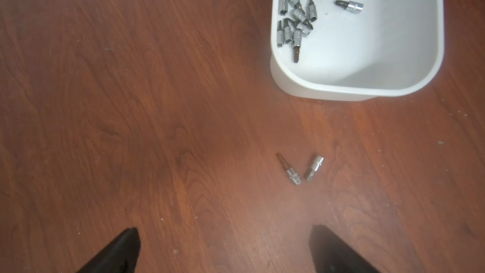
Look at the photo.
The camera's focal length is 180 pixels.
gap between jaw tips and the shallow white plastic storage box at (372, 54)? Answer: about 284 millimetres
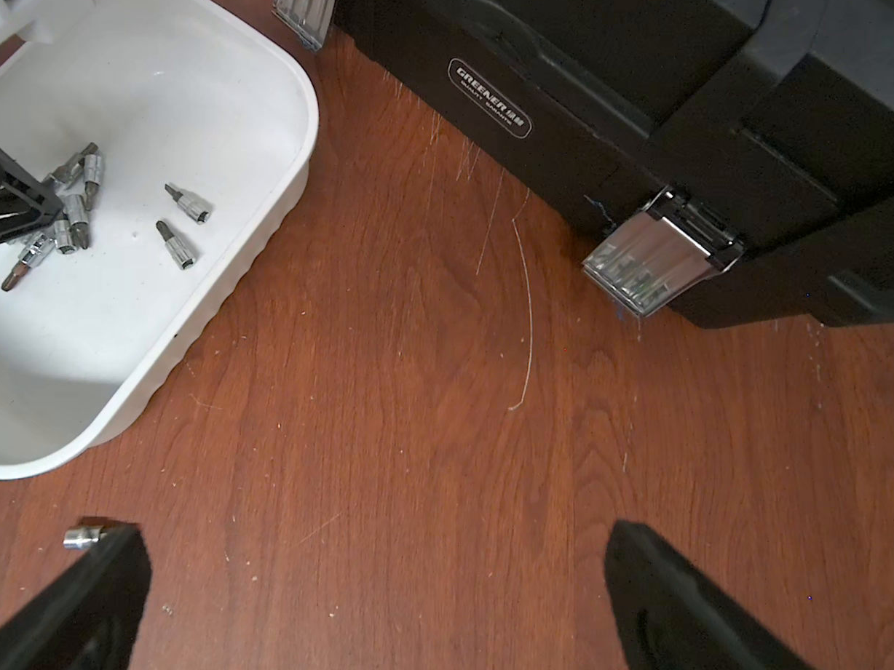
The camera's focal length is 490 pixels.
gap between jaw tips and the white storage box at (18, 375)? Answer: about 279 millimetres
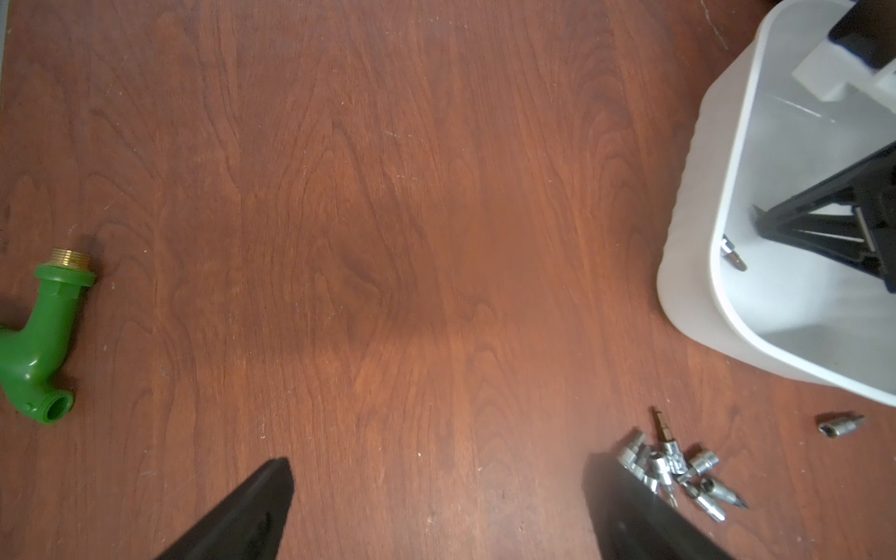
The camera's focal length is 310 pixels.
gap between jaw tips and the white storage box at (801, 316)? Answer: about 327 millimetres
